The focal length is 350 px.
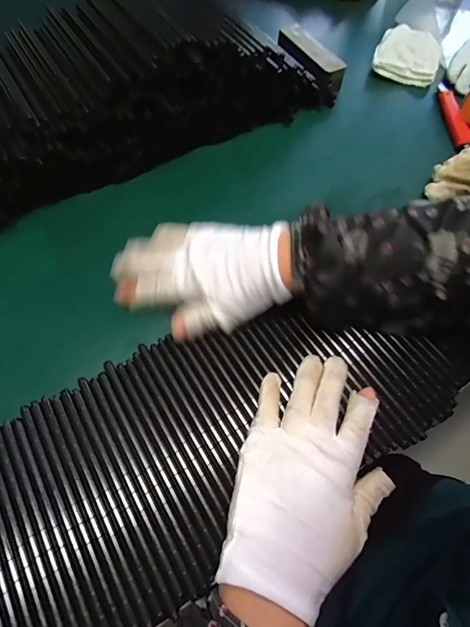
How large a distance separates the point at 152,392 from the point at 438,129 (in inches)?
19.24

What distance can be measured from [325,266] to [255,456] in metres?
0.146

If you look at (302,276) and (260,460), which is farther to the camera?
(302,276)

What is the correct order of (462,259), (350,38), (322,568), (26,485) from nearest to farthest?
(322,568)
(462,259)
(26,485)
(350,38)

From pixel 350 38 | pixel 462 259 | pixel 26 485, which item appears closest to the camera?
pixel 462 259

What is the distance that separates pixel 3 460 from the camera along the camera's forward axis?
268 mm

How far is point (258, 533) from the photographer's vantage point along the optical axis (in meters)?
0.216

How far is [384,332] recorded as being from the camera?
0.308m

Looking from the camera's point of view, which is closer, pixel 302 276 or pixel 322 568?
pixel 322 568

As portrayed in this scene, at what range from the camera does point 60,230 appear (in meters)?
0.384

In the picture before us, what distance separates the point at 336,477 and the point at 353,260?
0.151m

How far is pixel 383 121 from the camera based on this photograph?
0.478 m

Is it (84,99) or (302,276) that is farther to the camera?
(84,99)

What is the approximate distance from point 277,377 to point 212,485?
94 mm

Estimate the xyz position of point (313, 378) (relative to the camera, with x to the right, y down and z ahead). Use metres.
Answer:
(0.062, 0.052, 0.282)

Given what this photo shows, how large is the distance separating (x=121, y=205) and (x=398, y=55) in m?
0.443

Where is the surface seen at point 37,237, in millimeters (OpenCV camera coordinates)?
(-210, -81, 376)

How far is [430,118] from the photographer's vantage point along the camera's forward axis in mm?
475

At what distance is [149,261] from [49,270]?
12.9 centimetres

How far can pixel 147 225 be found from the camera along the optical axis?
0.403 metres

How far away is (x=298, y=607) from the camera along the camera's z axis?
0.634 feet

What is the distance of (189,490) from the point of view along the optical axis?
25.7 centimetres

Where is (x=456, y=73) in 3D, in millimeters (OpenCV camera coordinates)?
(314, -340, 500)
